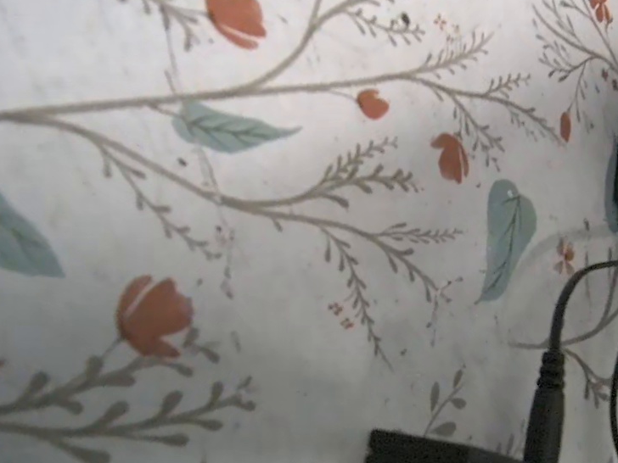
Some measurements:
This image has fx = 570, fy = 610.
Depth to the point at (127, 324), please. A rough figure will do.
0.09m
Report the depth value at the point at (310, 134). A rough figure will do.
0.12m
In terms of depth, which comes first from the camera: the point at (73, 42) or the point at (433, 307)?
The point at (73, 42)
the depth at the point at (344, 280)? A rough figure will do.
0.12m
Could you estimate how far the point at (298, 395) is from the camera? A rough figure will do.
0.11m
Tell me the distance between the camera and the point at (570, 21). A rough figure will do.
0.18m
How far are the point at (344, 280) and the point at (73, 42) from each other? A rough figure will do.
0.06m
